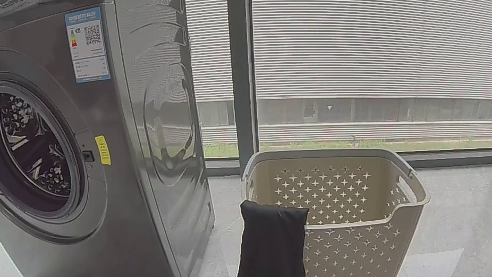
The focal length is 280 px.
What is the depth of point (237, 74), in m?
1.00
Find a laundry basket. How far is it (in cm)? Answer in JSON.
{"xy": [364, 197], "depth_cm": 74.6}
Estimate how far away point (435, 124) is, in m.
1.28
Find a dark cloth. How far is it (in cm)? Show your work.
Location: (272, 271)
Edge pixels: (239, 262), (303, 265)
Span in the image = √((303 - 239)² + (265 - 262)²) = 64 px
Actual span ≈ 11.9 cm
Distance = focal length × actual span / span in the image = 280 × 11.9 / 64 = 52.1 cm
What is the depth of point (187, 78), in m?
0.70
